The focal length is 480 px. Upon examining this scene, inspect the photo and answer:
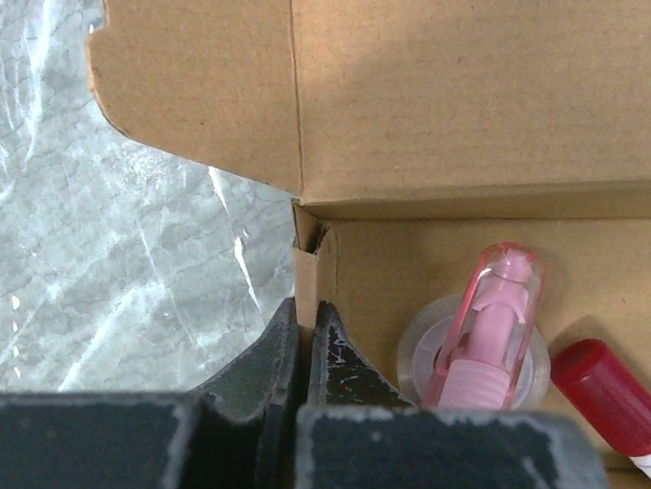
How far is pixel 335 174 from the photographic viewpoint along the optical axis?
0.113 meters

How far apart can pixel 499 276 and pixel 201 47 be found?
10.3 cm

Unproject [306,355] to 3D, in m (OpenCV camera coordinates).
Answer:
(-0.004, 0.024, 0.102)

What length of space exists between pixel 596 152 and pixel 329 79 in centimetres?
6.2

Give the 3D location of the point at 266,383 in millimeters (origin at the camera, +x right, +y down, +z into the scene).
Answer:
(-10, 24, 83)

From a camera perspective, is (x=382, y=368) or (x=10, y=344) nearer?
(x=382, y=368)

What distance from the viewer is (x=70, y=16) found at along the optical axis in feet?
0.623

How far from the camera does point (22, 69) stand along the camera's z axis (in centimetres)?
19.4

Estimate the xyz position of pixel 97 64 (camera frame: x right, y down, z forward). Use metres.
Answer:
(-0.044, -0.035, 0.093)

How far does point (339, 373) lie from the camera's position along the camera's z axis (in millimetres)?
87

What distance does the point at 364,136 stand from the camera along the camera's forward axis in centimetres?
11.1

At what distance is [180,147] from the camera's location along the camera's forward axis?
102mm

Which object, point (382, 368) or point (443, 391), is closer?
point (443, 391)

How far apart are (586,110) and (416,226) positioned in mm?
69

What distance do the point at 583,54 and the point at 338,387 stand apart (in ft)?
0.286

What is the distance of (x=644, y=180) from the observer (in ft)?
0.344

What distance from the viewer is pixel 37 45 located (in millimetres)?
193

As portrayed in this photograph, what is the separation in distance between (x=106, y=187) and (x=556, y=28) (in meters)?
0.165

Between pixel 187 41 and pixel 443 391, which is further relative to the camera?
pixel 443 391

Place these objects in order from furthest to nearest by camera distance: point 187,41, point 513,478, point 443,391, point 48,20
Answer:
1. point 48,20
2. point 443,391
3. point 187,41
4. point 513,478

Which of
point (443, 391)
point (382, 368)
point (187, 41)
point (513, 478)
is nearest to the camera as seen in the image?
point (513, 478)

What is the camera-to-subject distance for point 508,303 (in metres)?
0.142

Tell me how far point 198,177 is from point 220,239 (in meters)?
0.025
